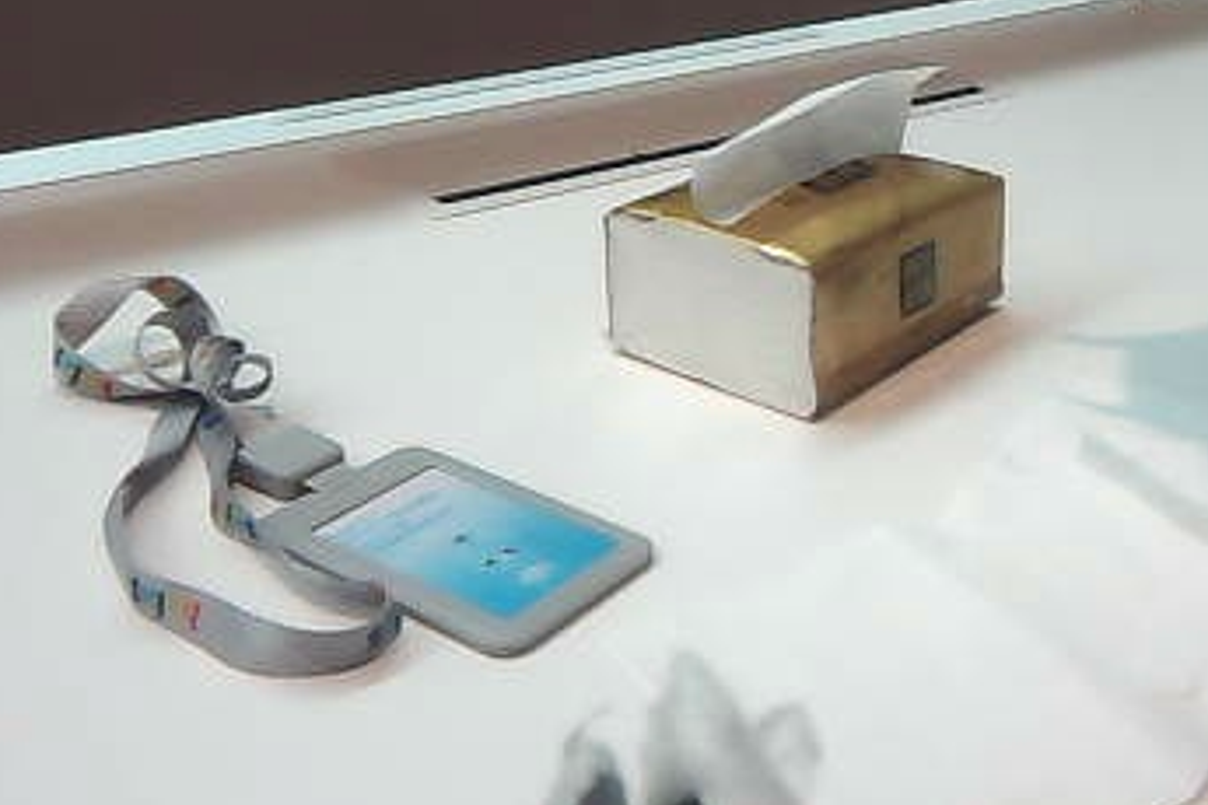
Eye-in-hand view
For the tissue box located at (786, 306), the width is 3.4 in.
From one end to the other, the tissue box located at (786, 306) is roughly 6.3 in.
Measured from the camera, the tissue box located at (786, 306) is 21.8 in away.
